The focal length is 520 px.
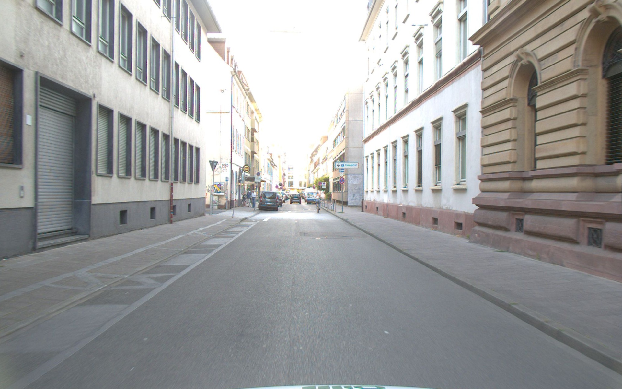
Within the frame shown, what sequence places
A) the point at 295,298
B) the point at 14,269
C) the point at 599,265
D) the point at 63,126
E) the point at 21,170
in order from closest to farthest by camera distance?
the point at 295,298 < the point at 599,265 < the point at 14,269 < the point at 21,170 < the point at 63,126

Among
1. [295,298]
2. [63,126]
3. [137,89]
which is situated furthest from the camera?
[137,89]

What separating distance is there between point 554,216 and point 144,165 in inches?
586

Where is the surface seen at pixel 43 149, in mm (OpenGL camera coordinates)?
(-6681, 977, -12837)

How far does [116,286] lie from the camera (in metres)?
9.23

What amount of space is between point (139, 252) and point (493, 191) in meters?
9.88

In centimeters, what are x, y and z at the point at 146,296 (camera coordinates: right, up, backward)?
(-262, -154, -807)

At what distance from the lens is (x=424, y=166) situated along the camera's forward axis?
2344 cm

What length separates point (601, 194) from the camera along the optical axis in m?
10.2

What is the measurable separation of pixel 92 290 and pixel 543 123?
32.5 feet

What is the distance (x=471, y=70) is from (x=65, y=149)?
41.3ft

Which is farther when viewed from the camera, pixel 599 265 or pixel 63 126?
pixel 63 126

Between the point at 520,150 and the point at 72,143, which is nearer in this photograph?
the point at 520,150

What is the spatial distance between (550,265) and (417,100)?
15262 millimetres

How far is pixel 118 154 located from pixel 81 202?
278 centimetres

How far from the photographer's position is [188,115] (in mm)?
27833

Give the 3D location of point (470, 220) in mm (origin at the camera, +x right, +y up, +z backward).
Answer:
(5067, -908, -17194)

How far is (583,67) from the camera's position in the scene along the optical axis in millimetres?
10338

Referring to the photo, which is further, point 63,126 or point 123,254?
point 63,126

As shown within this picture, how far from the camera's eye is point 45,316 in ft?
22.6

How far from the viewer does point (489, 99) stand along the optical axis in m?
15.0

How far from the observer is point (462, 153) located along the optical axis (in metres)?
18.8

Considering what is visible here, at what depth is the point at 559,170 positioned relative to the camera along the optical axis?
36.1 ft
